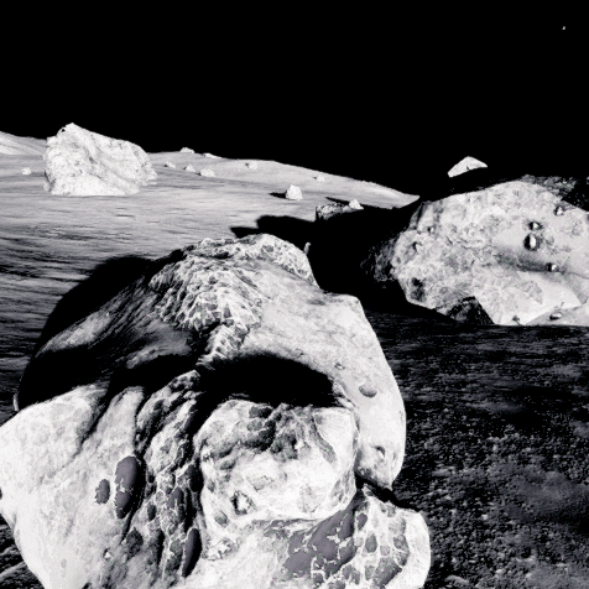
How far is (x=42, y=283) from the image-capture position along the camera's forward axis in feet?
53.9

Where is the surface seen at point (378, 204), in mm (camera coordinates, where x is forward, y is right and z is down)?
(52522, 11532, -12377)

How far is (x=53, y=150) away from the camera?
42361 mm

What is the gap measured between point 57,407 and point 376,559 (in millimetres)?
2728

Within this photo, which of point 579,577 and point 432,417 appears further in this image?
point 432,417

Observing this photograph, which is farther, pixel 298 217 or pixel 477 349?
pixel 298 217

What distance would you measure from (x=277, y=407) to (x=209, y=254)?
4206 millimetres

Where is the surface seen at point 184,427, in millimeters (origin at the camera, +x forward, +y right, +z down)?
(2711, -697, 851)

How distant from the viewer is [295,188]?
4679 cm

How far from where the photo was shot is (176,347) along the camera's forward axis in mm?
4093

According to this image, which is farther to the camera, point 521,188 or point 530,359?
point 521,188

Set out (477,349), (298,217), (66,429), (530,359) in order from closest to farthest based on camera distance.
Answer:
(66,429) → (530,359) → (477,349) → (298,217)

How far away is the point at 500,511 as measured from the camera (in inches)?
179

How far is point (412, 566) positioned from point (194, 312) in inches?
121

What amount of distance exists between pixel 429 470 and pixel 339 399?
333 centimetres

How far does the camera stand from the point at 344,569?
268 centimetres

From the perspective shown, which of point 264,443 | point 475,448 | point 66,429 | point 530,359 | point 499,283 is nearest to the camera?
point 264,443

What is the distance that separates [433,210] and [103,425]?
45.6 feet

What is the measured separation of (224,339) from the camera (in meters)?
4.07

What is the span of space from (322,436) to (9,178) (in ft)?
224

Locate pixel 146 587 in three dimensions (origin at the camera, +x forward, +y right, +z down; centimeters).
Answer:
(254, -85, 170)

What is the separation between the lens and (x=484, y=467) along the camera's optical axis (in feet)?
17.8

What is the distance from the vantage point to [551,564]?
12.5 ft
